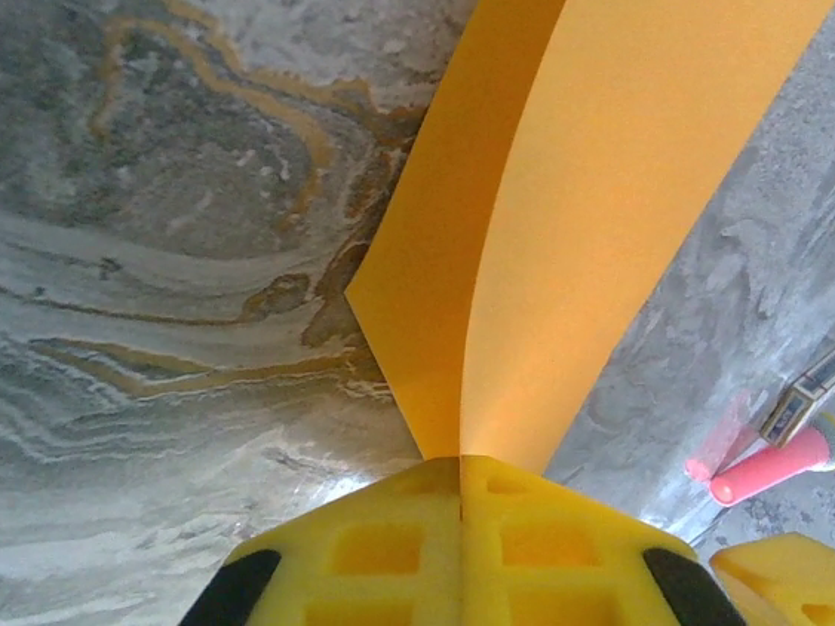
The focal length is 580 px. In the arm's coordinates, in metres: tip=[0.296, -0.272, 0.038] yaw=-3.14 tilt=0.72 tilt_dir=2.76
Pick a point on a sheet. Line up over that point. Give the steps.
Sheet: pixel (620, 166)
Going straight down, the gripper lands at: (375, 396)
Gap right in the picture: about 0.042 m
Gap up in the picture: about 0.038 m
Picture right, in the arm's axes = (cos(yaw), sin(yaw)) = (cos(-3.14), sin(-3.14)) = (-1.000, -0.002)
Picture up, in the arm's axes = (-sin(yaw), cos(yaw)) = (0.002, -1.000)
Move = gap right * picture right + gap up * picture up = 0.042 * (-1.000, -0.002) + 0.038 * (0.002, -1.000) = (-0.042, -0.038) m
Goal = tip + move = (0.296, -0.272) + (-0.042, -0.038) = (0.254, -0.310) m
Length of the move = sqrt((-0.042)^2 + (-0.038)^2) = 0.057 m
Already lined up (within 0.02 m)? 0.057 >= 0.02, so no
